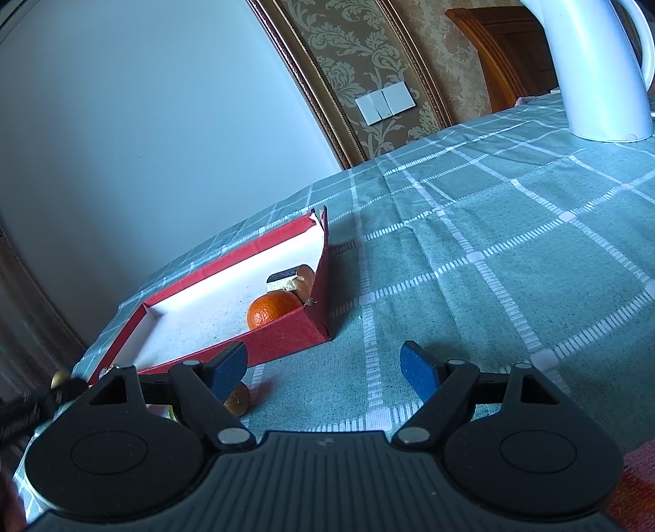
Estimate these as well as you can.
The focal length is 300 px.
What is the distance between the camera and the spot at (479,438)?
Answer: 51 millimeters
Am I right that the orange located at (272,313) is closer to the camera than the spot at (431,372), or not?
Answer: No
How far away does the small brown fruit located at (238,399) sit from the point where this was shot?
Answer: 178 millimeters
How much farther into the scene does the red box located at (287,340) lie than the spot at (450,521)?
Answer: 177 millimeters
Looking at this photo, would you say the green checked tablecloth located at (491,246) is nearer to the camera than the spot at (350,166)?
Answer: Yes
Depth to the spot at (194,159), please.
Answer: 834 millimeters
